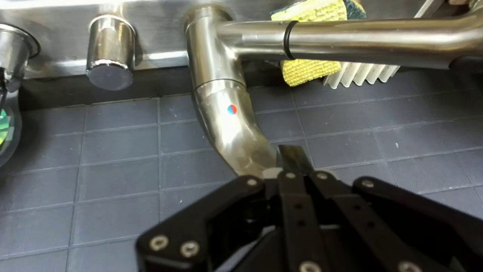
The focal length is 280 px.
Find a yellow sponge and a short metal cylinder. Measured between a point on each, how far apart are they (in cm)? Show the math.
Yellow sponge: pixel (311, 10), depth ≈ 26.7 cm
Short metal cylinder: pixel (111, 57), depth ≈ 25.8 cm
Difference in the image plane ≈ 19.4 cm
Depth difference = 26.7 − 25.8 = 0.9 cm
Distance = √(difference in the image plane² + depth difference²) = √(19.4² + 0.9²) = 19.4 cm
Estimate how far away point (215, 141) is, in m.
0.233
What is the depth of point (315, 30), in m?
0.204
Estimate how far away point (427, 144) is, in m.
0.380
